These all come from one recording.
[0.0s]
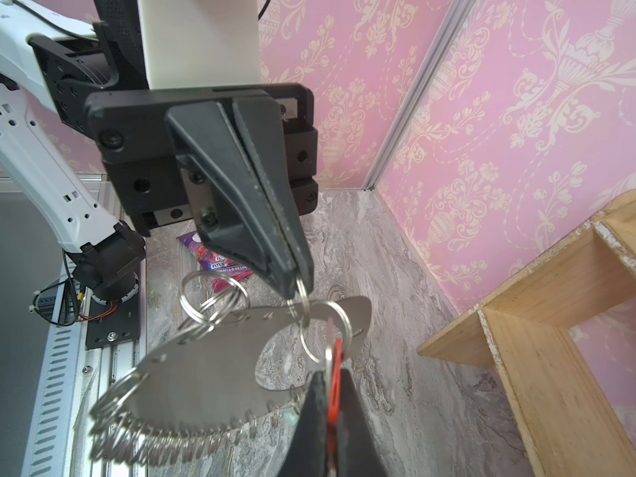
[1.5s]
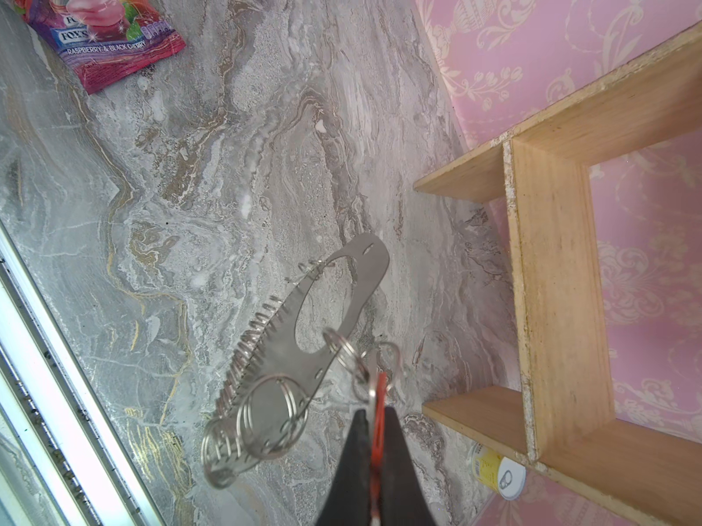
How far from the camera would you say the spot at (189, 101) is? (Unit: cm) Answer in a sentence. Seen from the camera, the spot at (189, 101) lies at a depth of 41.5 centimeters.
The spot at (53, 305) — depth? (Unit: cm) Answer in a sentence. The spot at (53, 305) lies at roughly 34.2 centimeters from the camera.
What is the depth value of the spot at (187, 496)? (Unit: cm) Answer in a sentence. Measured from the camera, the spot at (187, 496) is 37.3 centimeters away.
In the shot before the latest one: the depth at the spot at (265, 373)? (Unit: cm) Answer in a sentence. The scene depth at the spot at (265, 373) is 50.5 centimeters.
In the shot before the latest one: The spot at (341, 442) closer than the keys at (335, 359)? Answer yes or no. yes
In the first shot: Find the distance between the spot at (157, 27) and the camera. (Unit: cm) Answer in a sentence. The depth of the spot at (157, 27) is 10.0 centimeters.
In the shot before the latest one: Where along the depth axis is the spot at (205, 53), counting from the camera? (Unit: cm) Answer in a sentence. From where the picture was taken, the spot at (205, 53) is about 10.9 centimeters away.
